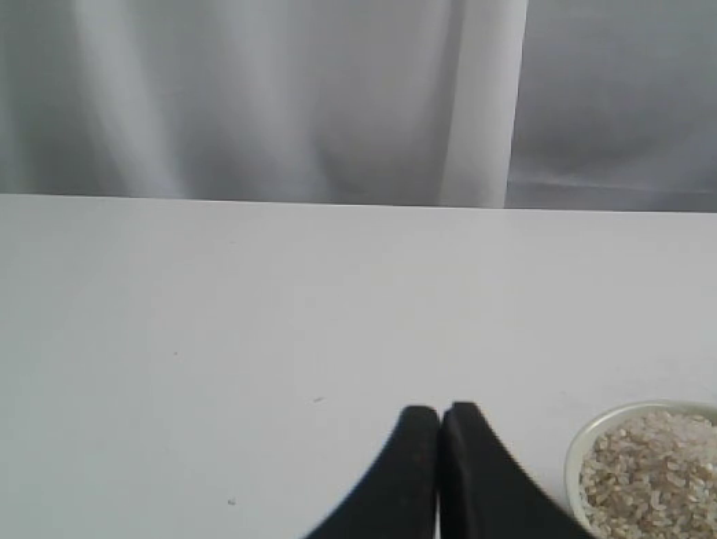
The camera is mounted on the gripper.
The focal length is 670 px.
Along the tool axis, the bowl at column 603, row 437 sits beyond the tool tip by 18.3 centimeters.
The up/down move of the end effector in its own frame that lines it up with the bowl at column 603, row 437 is 10.6 centimeters down.
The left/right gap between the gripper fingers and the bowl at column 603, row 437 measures 8.0 centimeters to the right.
